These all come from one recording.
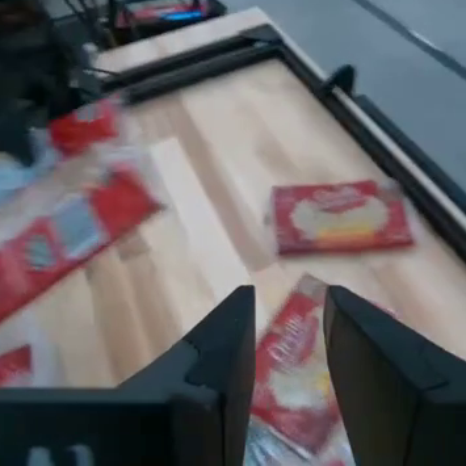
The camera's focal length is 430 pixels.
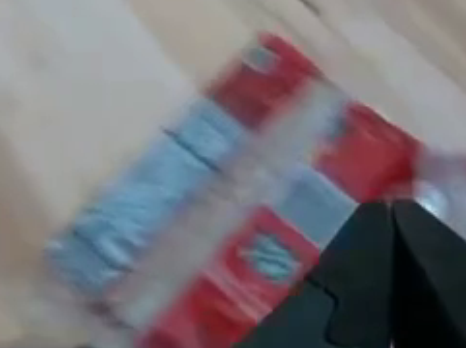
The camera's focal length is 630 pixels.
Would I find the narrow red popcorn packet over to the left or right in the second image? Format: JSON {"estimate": "left"}
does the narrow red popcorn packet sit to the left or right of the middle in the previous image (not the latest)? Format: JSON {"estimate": "right"}
